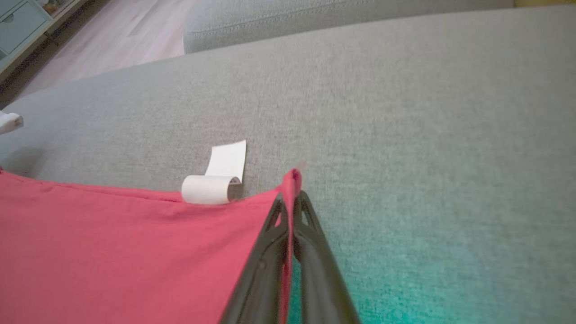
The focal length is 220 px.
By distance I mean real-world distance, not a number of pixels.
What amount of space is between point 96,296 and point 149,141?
4.40 inches

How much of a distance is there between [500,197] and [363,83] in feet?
0.347

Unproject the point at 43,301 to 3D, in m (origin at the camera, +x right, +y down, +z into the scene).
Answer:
(-0.141, 0.070, 0.119)

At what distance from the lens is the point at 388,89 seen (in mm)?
148

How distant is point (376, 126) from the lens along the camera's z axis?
0.439ft

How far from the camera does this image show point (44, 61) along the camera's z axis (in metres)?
1.578

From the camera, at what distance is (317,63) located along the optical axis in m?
0.182

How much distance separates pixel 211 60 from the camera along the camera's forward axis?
233mm

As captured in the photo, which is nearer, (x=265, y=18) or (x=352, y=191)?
(x=352, y=191)

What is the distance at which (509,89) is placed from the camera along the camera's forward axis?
12.9cm

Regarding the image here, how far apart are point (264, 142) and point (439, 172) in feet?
0.330

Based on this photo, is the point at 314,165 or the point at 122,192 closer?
the point at 314,165

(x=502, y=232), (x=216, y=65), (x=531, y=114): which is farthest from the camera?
(x=216, y=65)

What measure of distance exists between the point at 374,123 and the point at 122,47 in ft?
5.703

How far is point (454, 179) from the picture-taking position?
10.9 centimetres

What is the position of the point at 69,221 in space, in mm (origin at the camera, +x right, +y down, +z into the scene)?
(-151, 28, 148)

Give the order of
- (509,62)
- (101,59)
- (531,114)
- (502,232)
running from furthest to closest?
1. (101,59)
2. (509,62)
3. (531,114)
4. (502,232)

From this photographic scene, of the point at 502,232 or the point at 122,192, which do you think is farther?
the point at 122,192

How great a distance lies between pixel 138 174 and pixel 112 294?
8.1cm

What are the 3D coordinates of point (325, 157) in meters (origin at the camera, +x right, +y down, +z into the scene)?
(0.022, -0.014, 0.130)

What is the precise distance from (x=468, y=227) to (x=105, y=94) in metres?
0.353

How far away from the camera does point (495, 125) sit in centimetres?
11.8

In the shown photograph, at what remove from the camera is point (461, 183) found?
107 millimetres
